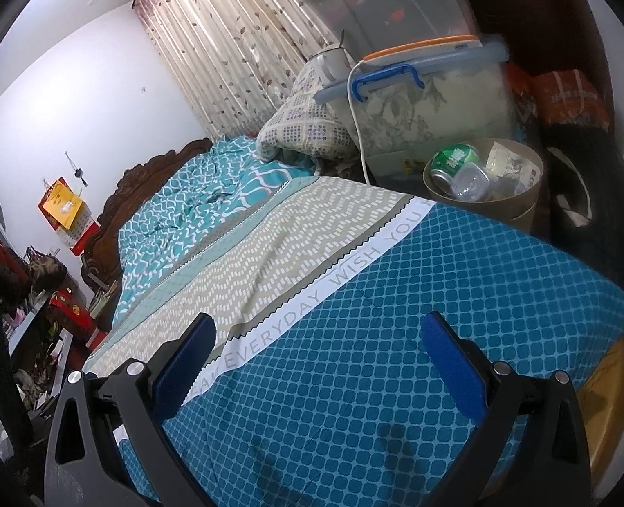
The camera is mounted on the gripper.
[INFO] camera distance the spot at pixel (234, 182) minus the spot at pixel (280, 258): 747 millimeters
[INFO] pixel of the bin: (523, 205)
[INFO] plastic container (x, y): (470, 181)
[INFO] range to the spot at pixel (397, 383): 172 millimeters
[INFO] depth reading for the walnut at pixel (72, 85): no walnut in this image
